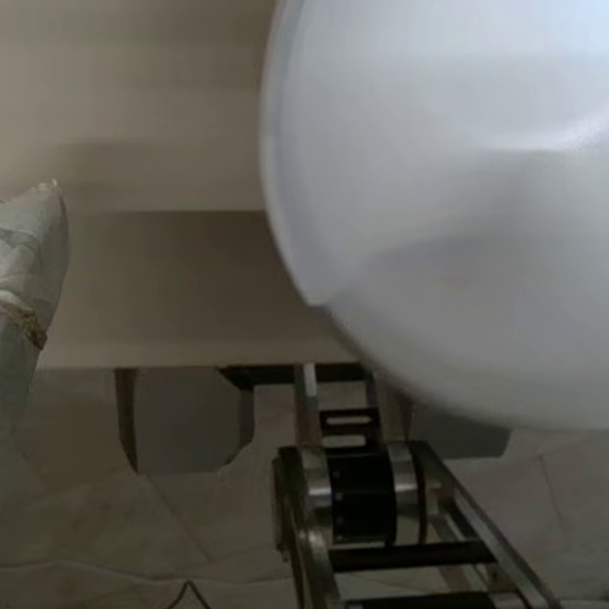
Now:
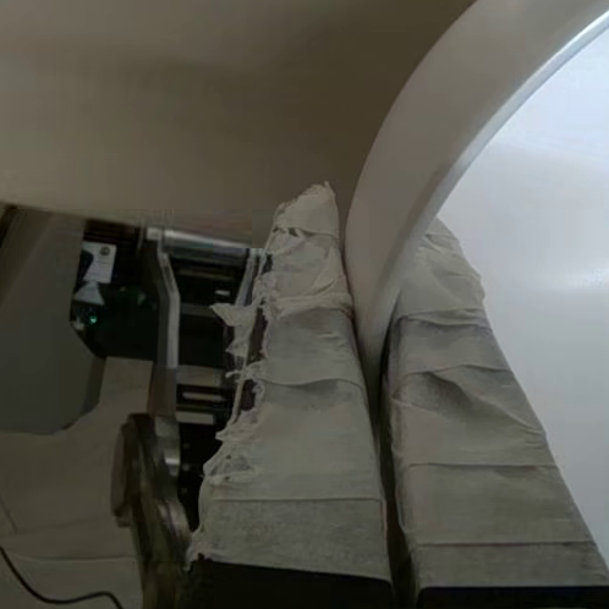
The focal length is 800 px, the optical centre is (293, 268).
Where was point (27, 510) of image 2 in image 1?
[215, 539]
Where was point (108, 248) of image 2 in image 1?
hidden
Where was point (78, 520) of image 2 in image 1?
[265, 542]
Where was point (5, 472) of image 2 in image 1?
[188, 506]
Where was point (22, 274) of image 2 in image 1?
hidden
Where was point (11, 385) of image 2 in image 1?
[169, 430]
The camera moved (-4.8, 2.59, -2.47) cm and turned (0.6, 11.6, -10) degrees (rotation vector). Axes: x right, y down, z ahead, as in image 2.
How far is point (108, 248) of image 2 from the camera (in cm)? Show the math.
In image 1: hidden, so can't triangulate
Depth by eye ~ 102.6 cm
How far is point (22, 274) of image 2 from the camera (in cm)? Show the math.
In image 1: hidden, so can't triangulate
Depth by eye ~ 98.8 cm
